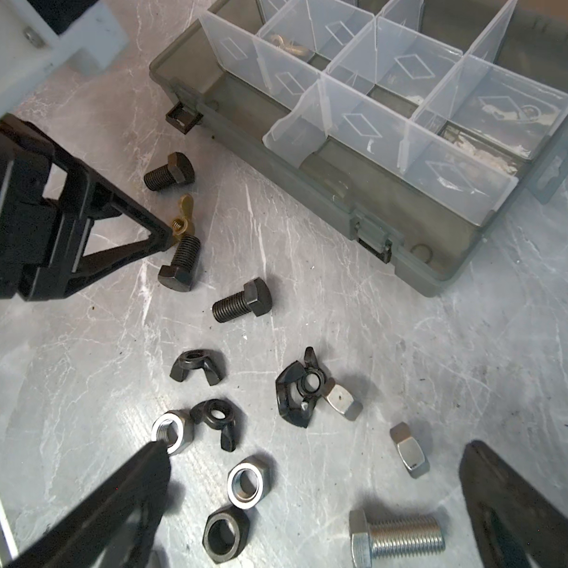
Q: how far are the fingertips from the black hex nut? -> Around 5.9 inches
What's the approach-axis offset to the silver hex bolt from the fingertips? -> Around 1.1 inches
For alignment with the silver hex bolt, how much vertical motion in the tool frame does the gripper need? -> Down by 4.2 inches
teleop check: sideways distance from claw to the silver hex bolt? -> Right by 1.8 inches
